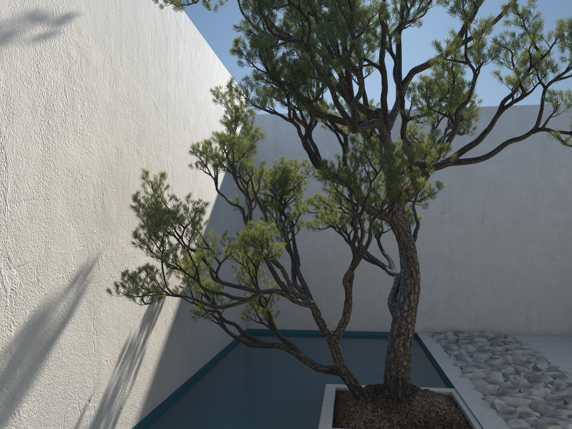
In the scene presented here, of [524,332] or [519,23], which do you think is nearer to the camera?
[519,23]

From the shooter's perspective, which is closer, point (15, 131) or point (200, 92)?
point (15, 131)

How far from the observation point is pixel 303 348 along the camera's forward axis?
5.41m

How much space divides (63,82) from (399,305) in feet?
7.63

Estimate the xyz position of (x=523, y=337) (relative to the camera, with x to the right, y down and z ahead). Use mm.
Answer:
(2797, 1443, 5776)

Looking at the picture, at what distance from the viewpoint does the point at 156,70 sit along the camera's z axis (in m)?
3.53

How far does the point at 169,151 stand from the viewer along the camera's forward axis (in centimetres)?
374

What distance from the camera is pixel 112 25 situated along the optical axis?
114 inches

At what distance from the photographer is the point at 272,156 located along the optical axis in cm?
643

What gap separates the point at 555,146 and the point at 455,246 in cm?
165

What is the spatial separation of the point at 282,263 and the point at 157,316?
3.04 meters

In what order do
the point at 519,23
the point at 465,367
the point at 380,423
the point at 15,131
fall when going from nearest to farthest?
the point at 15,131, the point at 519,23, the point at 380,423, the point at 465,367

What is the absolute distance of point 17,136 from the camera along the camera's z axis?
2.04m

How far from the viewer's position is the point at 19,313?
1997mm

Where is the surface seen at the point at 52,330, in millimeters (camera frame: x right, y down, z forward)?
(-1053, 522, 2211)

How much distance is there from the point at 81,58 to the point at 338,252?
168 inches

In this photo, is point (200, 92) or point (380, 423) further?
point (200, 92)

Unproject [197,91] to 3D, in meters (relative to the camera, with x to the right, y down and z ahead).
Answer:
(-0.78, -1.07, 4.46)

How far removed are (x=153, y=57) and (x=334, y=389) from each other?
276cm

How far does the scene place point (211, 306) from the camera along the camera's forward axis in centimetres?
275

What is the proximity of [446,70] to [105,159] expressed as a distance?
1.88 meters

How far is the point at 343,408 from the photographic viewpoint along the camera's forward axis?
10.8ft

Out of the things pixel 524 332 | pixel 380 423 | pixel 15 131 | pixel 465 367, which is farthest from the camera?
pixel 524 332
